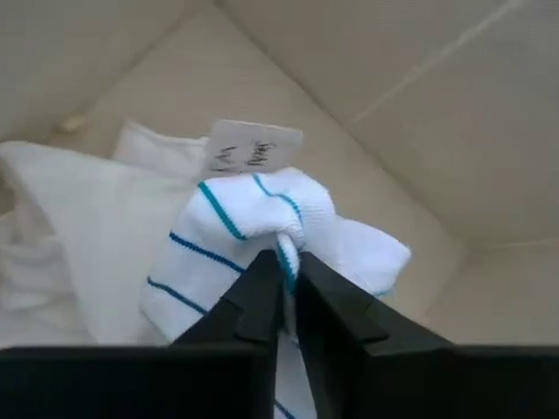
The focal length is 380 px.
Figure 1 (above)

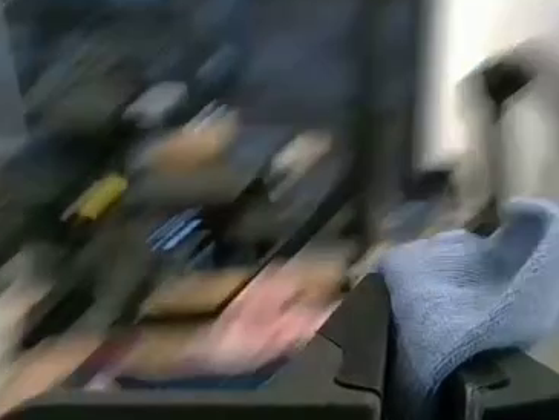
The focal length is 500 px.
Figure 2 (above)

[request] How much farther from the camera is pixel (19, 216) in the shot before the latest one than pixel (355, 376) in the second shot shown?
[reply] 136 millimeters
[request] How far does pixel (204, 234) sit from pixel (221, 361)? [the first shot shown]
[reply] around 76 millimeters
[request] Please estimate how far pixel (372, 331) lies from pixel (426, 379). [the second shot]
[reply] around 11 millimeters
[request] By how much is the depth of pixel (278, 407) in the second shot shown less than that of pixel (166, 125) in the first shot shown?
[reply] 216 millimeters
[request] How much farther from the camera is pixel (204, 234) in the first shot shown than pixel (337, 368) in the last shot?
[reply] 44 millimeters
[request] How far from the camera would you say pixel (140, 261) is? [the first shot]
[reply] around 198 millimeters
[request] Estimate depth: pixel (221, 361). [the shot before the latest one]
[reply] around 34 millimeters
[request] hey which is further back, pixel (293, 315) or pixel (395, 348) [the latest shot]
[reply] pixel (293, 315)
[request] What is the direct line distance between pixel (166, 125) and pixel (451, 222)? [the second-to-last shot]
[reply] around 223 millimeters
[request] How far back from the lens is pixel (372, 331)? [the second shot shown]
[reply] around 74 millimeters
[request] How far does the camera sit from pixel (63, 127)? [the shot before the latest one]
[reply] around 227 millimeters
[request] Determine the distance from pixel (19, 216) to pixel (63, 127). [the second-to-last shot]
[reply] around 63 millimeters
